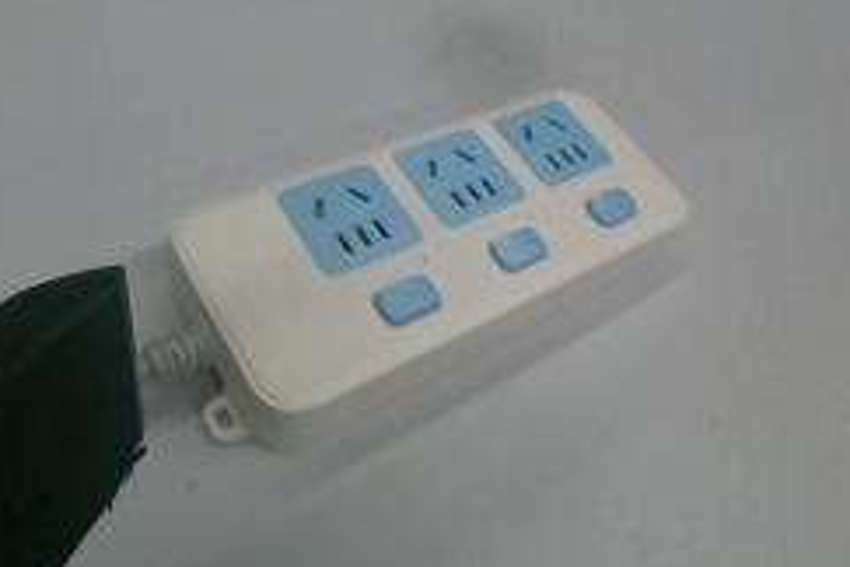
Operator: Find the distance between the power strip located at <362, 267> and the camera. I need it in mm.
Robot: 220 millimeters
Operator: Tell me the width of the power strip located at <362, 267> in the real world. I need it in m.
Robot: 0.073 meters
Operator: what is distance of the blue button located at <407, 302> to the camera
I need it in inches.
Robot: 8.5 inches
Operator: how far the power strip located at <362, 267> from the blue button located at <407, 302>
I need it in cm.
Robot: 1.7 centimeters
